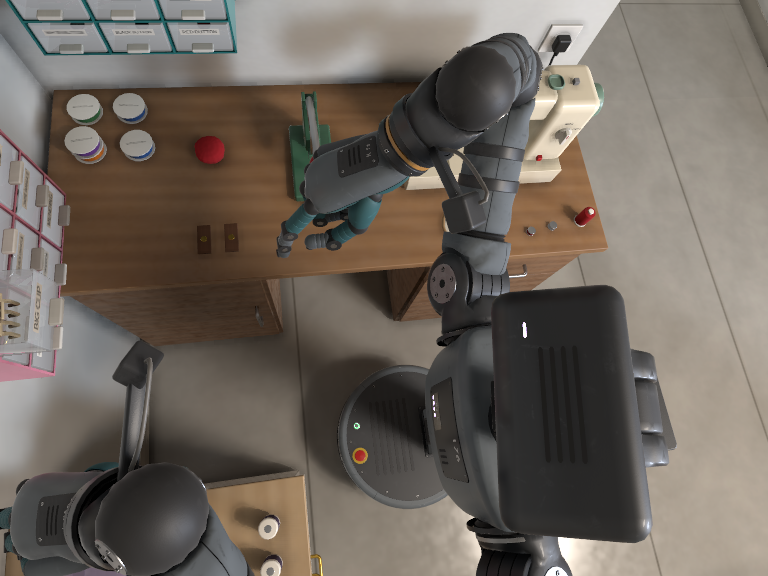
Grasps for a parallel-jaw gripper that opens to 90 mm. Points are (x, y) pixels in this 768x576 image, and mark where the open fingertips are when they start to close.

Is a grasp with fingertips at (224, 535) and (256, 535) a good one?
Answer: No

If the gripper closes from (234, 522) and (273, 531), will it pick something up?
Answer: No

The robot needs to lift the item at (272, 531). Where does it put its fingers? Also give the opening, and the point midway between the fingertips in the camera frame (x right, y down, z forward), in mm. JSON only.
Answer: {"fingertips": [[257, 517], [281, 533]], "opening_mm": 55, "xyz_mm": [-216, 450, 926]}

